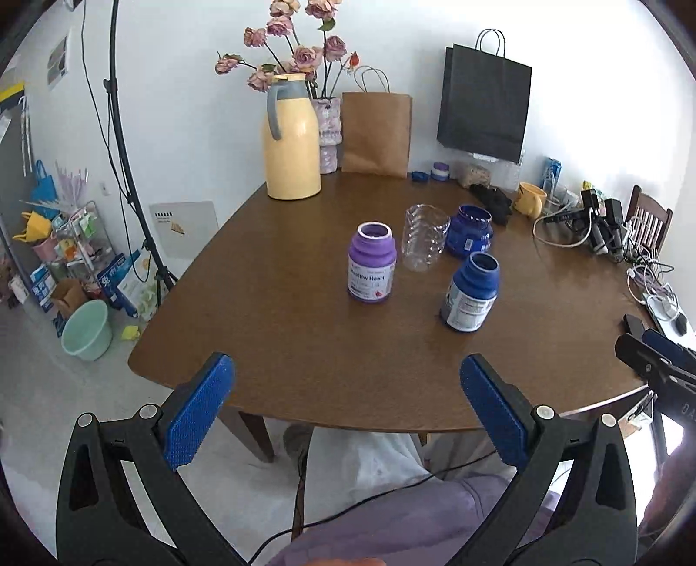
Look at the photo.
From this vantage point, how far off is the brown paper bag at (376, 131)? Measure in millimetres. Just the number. 717
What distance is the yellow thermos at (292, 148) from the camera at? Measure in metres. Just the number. 0.551
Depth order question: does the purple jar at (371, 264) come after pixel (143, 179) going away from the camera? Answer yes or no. no
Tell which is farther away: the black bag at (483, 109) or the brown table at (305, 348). black bag
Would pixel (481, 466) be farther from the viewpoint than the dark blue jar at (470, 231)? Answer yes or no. no
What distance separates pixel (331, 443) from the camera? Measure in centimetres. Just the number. 33.4
